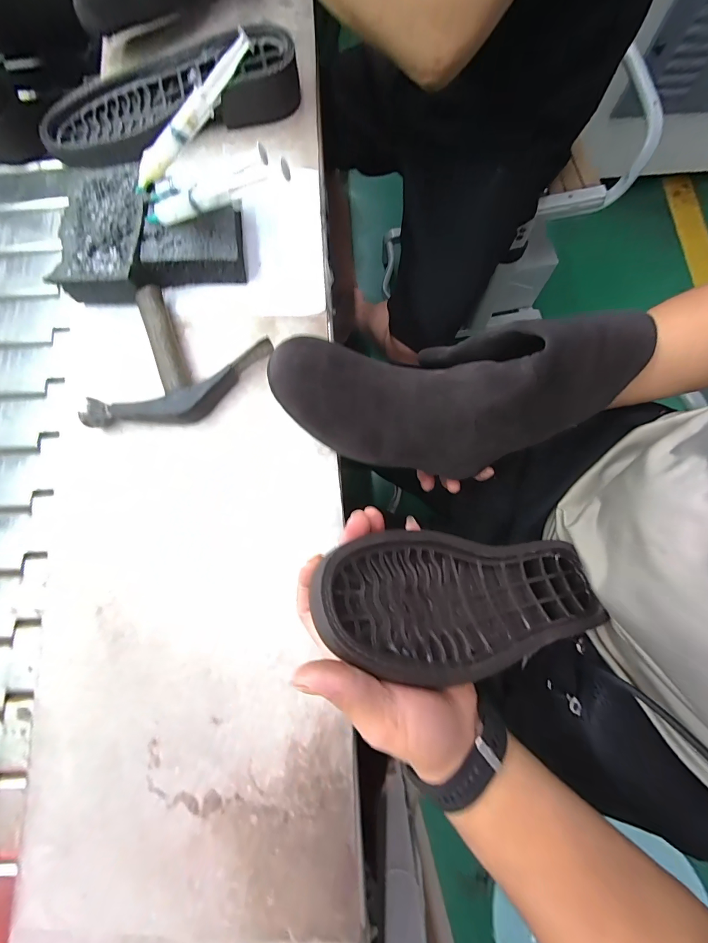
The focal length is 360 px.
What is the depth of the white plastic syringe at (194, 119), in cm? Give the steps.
Edges: (250, 43), (137, 187)
True size: about 15.8 cm
Apparent size = sqrt((250 - 137)^2 + (187 - 43)^2) = 183 px
Depth = focal length * true size / apparent size = 360 * 15.8 / 183 = 31.1 cm
